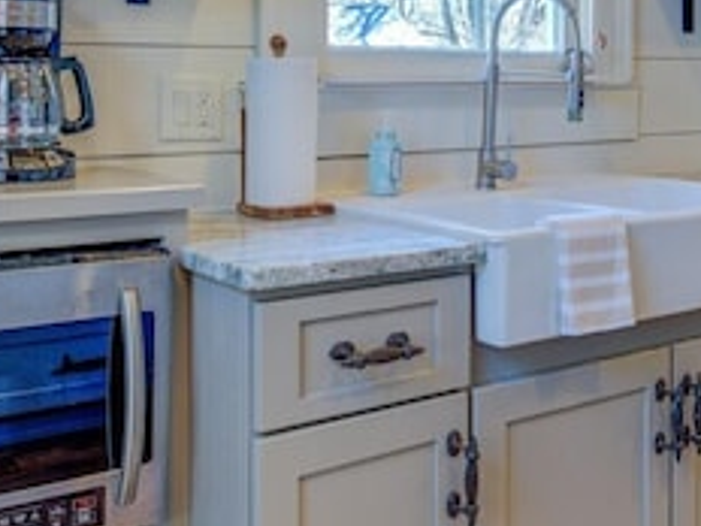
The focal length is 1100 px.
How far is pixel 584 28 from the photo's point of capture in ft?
8.85

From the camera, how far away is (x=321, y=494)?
163 centimetres

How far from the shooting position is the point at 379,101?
93.2 inches

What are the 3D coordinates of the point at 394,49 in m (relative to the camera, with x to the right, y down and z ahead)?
(0.10, -0.48, 2.42)

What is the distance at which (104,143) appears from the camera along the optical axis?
6.71 ft

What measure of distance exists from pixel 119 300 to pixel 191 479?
1.03 feet

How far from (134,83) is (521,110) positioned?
37.9 inches

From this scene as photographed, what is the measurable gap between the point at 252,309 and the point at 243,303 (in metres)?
0.02

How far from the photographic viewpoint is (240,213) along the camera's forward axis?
2112mm

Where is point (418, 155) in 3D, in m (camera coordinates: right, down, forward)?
(0.15, -0.24, 2.44)

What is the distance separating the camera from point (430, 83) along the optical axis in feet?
7.94

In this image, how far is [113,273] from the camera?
1.59 metres

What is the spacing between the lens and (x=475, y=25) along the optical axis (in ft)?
8.48

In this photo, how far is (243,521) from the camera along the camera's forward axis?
1599 mm

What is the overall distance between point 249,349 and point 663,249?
751 millimetres

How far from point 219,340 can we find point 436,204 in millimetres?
716

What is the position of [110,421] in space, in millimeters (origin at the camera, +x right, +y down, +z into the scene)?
(-338, 221, 1631)

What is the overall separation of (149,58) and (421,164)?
67cm
